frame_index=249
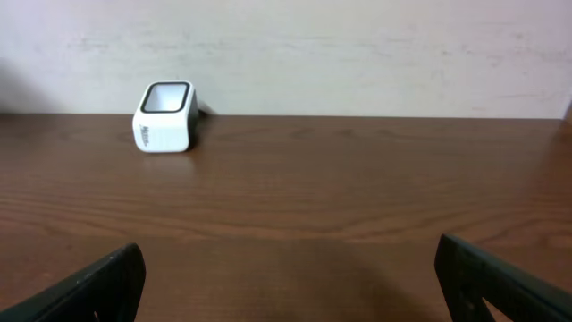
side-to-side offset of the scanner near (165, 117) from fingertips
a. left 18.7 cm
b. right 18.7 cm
a
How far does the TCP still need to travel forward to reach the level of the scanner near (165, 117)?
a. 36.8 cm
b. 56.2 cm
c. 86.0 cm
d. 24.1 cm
a
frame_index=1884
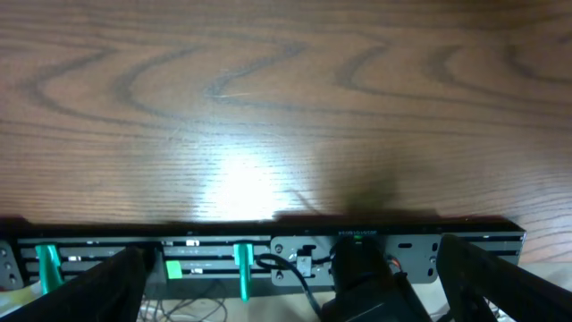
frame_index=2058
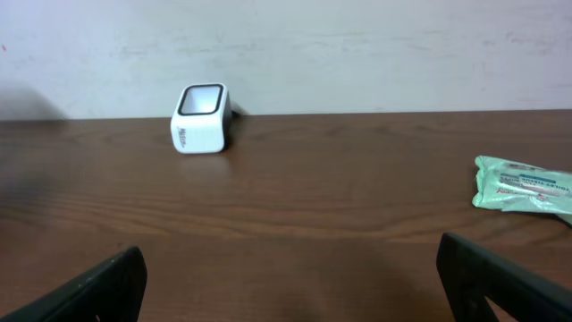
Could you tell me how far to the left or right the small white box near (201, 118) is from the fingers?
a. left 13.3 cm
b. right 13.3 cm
a
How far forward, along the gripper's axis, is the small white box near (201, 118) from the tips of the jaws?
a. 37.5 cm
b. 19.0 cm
a
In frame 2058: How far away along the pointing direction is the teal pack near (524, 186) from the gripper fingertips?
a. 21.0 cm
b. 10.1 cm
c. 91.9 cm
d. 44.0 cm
a
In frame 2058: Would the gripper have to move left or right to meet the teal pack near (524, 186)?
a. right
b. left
a
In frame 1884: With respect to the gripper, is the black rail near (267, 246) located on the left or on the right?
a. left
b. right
a
